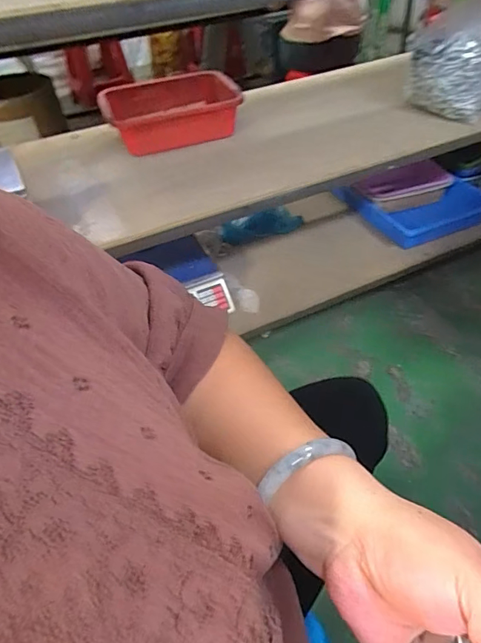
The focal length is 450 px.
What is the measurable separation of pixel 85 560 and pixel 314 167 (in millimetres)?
980

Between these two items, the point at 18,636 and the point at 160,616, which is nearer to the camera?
the point at 18,636

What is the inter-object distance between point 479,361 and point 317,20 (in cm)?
126.1

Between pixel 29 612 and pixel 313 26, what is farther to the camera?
pixel 313 26

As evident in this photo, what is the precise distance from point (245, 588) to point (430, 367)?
1222 millimetres

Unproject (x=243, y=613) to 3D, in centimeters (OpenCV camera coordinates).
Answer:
(0.1, 11.2, 17.5)

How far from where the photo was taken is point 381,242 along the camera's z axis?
4.479ft

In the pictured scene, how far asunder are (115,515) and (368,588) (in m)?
0.12

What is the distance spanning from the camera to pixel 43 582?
0.14 metres

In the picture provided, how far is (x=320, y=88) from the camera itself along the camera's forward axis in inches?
51.16

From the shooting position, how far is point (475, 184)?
1432 millimetres

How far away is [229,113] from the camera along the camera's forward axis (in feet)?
3.62

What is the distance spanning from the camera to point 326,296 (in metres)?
1.24

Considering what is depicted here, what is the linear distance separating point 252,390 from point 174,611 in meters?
0.15

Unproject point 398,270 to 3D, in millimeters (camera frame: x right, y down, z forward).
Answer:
(449, -146, 1253)

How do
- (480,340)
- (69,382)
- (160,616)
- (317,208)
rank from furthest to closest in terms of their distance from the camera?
1. (317,208)
2. (480,340)
3. (69,382)
4. (160,616)

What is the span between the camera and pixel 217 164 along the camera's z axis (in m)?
1.07

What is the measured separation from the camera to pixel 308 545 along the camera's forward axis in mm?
229

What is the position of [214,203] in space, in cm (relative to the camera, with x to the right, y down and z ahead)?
(-5.6, -25.4, 96.4)

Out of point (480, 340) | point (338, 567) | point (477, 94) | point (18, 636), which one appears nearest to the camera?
point (18, 636)

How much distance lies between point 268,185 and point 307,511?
81.1 cm

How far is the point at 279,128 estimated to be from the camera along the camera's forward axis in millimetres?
1198

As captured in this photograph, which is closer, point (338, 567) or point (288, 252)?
point (338, 567)
